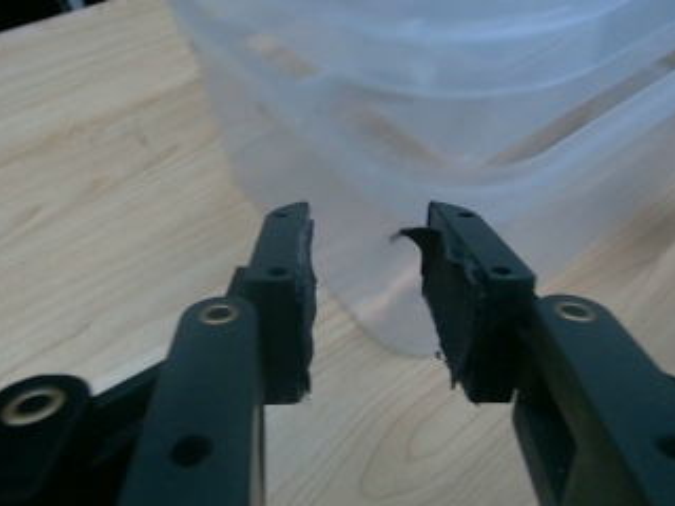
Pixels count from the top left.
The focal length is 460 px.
Using depth, how far is point (216, 367) from point (7, 296)? Answer: 0.212 m.
How much distance separates the camera from point (55, 209)? Answer: 0.257 m.
Is point (216, 367) more remote from the camera than point (376, 285)? (Y/N) Answer: N.
camera to point (106, 380) distance pls Answer: 0.194 m.
Please estimate how far point (441, 370) lies from point (454, 348). Answer: 0.108 m.
Does point (454, 348) lie farther from the camera than point (441, 370)? (Y/N) Answer: N.
For this image, determine the depth of point (7, 296). Answer: 0.222 m.
